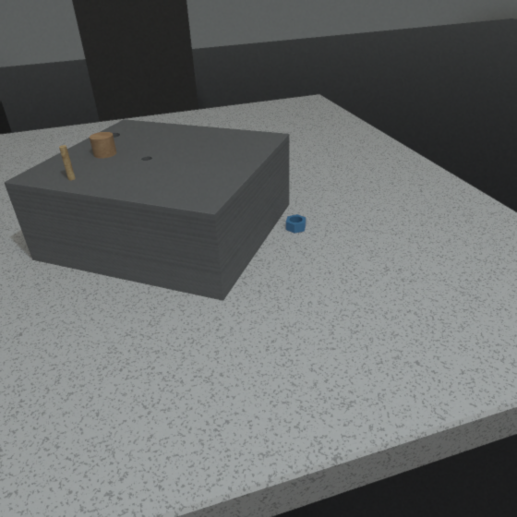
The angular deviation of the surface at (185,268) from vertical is 0 deg.
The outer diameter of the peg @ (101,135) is 1.8cm.
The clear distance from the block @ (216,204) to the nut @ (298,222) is 1.0cm.
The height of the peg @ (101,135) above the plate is 1.5cm.
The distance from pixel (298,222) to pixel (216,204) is 12.4cm.
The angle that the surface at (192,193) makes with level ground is 0 deg.
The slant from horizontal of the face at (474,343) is 0 deg.
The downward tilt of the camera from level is 34 deg.
